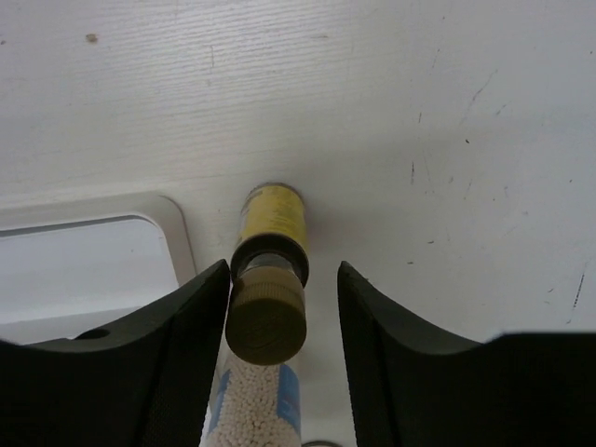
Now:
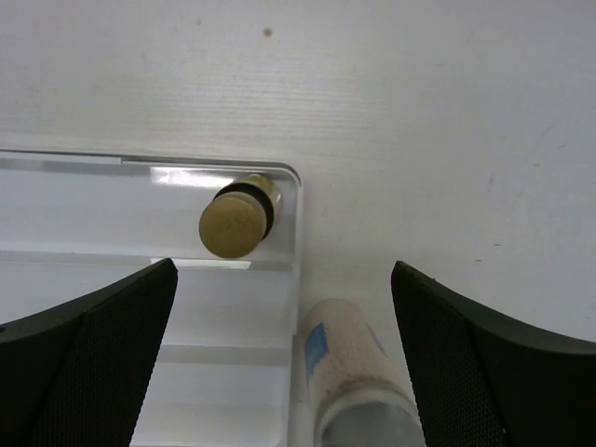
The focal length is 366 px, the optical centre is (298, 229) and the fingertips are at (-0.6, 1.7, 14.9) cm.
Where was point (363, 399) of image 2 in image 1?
out of view
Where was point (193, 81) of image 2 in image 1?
[23, 118]
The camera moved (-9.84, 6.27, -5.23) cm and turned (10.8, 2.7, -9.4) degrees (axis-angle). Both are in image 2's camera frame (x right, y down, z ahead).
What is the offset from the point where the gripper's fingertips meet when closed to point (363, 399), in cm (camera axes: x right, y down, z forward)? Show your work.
Same point in image 1: out of view, so can't triangulate
Depth by eye ≈ 18.5 cm
Right of the camera = (x − centre x) × depth / focal length = (363 − 298) × 18.5 / 366 = 3.3 cm
Down from the camera = (y − centre y) × depth / focal length = (399 − 229) × 18.5 / 366 = 8.6 cm
Offset = (right, down, depth) − fingertips = (3.3, 8.6, 18.5) − (-0.6, 1.7, 14.9) = (3.9, 6.9, 3.6) cm
Between the fingers? no
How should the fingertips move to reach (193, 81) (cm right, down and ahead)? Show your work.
Same point in image 1: (23, 118)
Lens distortion: small
With the camera's turn undone = (23, 118) rotated by (-10.8, -2.7, 9.4) degrees = (26, 144)
Parallax in x = 26 − 193 = -167 px
Pixels from centre = 26 − 298 = -272 px
Depth = (focal length × move right − pixels from centre × move ahead) / parallax = (366 × (-9.84) − (-272) × (-5.23)) / (-167) = (-3601.44 − 1422.56) / (-167) = -5024 / (-167) = 30.1 cm
Right of the camera = (x − centre x) × depth / focal length = (193 − 298) × 30.1 / 366 = -8.6 cm
Down from the camera = (y − centre y) × depth / focal length = (81 − 229) × 30.1 / 366 = -12.2 cm
Offset = (right, down, depth) − fingertips = (-8.6, -12.2, 30.1) − (-0.6, 1.7, 14.9) = (-8.0, -13.9, 15.2) cm
Between the fingers? no
